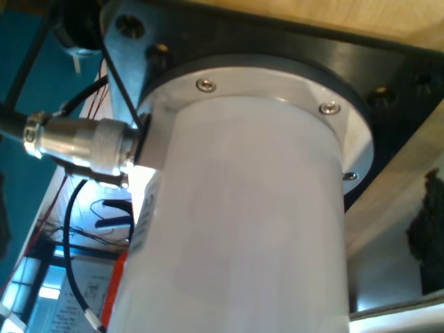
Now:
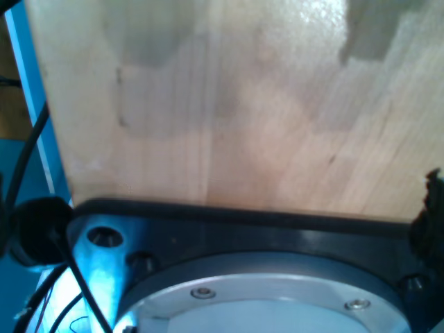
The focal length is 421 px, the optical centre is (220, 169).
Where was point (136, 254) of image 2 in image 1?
[154, 49]
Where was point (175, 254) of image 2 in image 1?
[186, 51]
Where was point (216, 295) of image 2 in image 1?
[216, 88]
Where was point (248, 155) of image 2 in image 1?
out of view
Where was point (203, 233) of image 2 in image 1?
[210, 30]
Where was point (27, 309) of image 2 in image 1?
[62, 109]
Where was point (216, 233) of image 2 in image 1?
[221, 31]
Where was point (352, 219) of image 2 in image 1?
[335, 30]
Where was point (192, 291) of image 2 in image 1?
[197, 83]
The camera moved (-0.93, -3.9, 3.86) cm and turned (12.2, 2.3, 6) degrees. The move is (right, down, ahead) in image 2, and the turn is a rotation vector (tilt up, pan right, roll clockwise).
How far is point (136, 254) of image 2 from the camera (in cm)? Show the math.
Same point in image 1: (154, 49)
Lens distortion: small
Corrected for the turn = (154, 49) rotated by (-12.2, -2.3, -6) degrees = (132, 149)
Shift in y = 149 - 254 = -105 px
Pixels from centre = 149 - 169 = -20 px
Depth = (focal length * move down - pixels from centre * move ahead) / shift = (421 * (-3.9) - (-20) * 3.86) / (-105) = (-1641.9 - (-77.2)) / (-105) = -1564.7 / (-105) = 14.9 cm
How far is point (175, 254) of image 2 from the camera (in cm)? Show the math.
Same point in image 1: (186, 51)
Lens distortion: small
Corrected for the turn = (186, 51) rotated by (-12.2, -2.3, -6) degrees = (163, 148)
Shift in y = 148 - 254 = -106 px
Pixels from centre = 148 - 169 = -21 px
Depth = (focal length * move down - pixels from centre * move ahead) / shift = (421 * (-3.9) - (-21) * 3.86) / (-106) = (-1641.9 - (-81.06)) / (-106) = -1560.84 / (-106) = 14.7 cm
